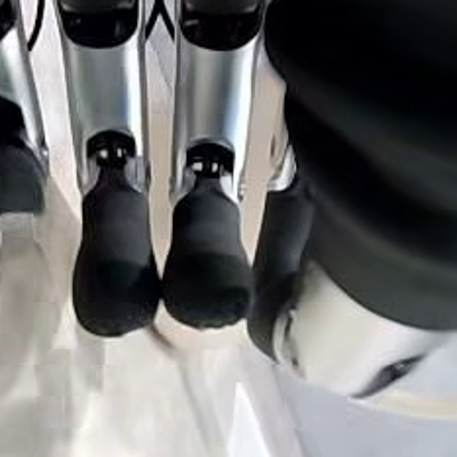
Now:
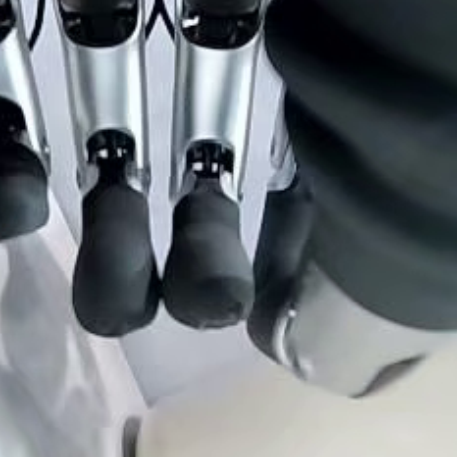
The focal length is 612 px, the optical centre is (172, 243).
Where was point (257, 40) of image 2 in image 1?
on the gripper
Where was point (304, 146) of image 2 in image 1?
on the gripper
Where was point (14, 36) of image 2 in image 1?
on the gripper
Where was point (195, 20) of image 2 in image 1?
on the gripper
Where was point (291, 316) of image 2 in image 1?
on the gripper
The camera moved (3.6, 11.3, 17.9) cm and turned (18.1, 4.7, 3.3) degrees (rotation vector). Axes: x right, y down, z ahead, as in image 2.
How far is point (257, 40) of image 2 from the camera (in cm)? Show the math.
Match in image 1: it moves with the camera, so can't triangulate
Depth: about 12.3 cm
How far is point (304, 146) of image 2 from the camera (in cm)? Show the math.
Match in image 1: it moves with the camera, so can't triangulate
Depth: about 7.5 cm
